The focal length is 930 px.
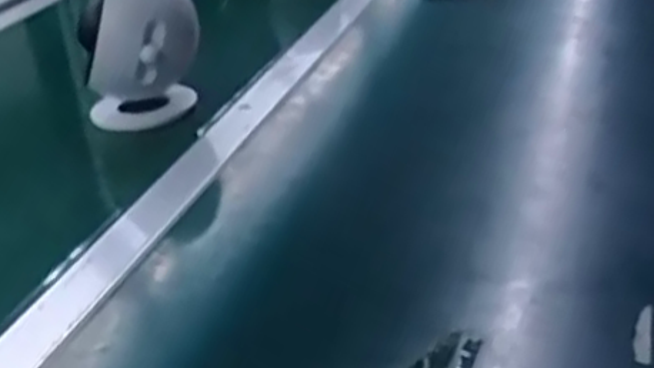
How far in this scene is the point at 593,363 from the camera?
17.80 inches

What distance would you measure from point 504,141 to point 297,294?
0.23 metres

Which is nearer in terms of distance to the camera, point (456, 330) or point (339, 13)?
point (456, 330)

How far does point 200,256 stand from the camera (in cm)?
58.0

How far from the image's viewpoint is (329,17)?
1195mm

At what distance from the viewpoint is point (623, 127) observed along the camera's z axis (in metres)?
0.69

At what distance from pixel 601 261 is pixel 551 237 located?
1.32 inches

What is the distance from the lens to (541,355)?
45.7cm

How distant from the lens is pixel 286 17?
49.76 inches

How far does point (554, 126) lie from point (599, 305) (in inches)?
8.90

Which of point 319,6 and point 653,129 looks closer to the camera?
point 653,129

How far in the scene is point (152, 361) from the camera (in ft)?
1.60

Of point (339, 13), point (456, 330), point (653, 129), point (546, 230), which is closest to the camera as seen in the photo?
point (456, 330)

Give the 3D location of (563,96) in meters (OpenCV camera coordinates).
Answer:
(0.188, -0.070, 0.746)

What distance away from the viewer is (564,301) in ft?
1.64

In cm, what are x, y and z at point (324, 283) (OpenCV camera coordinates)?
(-0.1, 5.7, 53.5)

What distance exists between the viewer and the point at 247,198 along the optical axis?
0.65m

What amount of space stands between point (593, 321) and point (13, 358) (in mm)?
305

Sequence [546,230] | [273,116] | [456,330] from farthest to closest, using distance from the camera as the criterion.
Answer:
1. [273,116]
2. [546,230]
3. [456,330]

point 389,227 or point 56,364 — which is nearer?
point 56,364

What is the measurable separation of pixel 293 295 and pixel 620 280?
180 mm

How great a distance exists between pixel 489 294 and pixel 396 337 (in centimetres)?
5.8

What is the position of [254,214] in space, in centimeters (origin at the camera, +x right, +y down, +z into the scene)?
(-4.8, 2.1, 62.6)
